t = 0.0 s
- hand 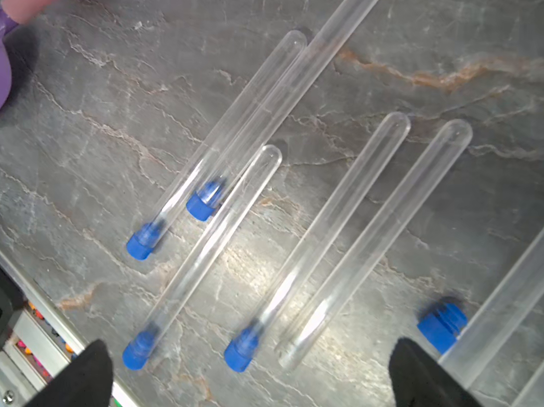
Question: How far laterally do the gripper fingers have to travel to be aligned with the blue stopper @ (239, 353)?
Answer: Left: 0.7 cm

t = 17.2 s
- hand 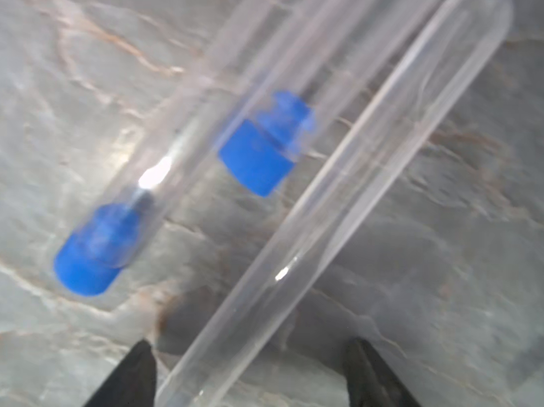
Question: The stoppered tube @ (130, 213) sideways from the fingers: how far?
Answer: Left: 3.3 cm

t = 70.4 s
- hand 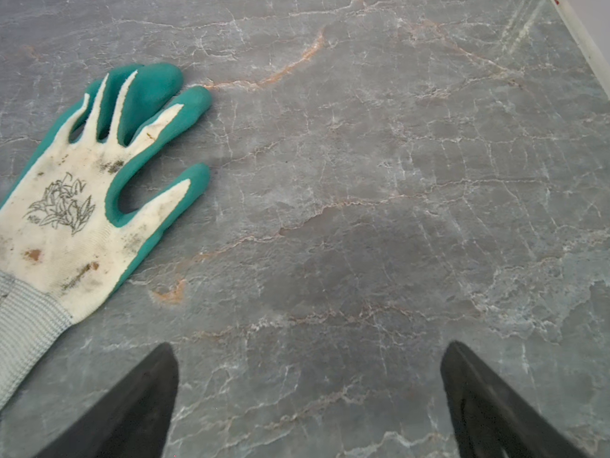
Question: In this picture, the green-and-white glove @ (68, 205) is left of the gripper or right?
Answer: Left

